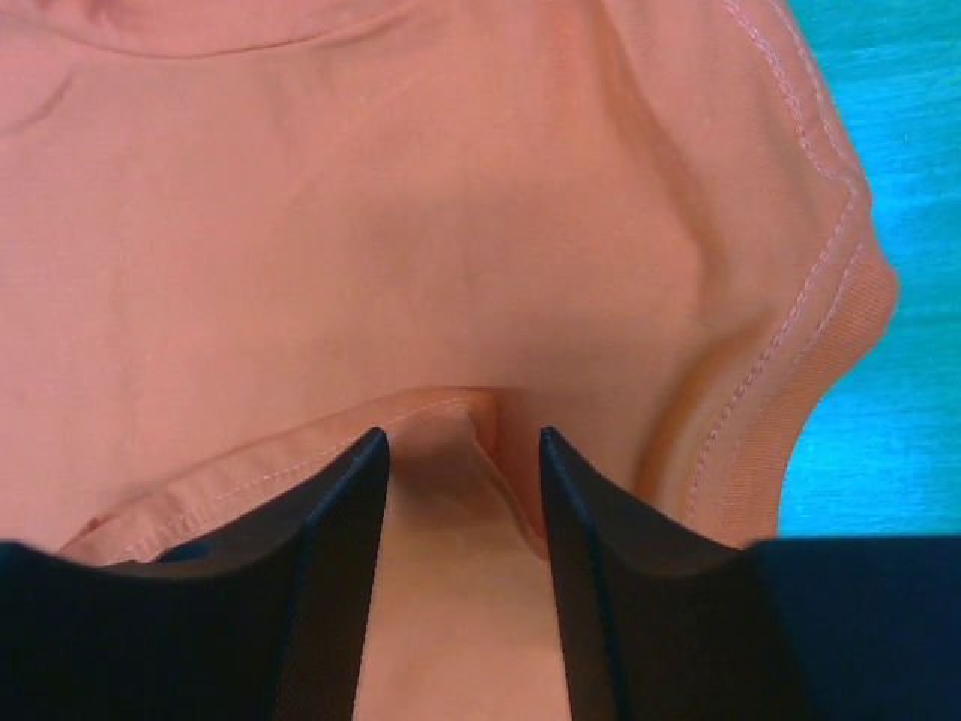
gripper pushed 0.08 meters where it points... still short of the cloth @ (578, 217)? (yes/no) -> no
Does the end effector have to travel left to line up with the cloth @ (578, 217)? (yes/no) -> no
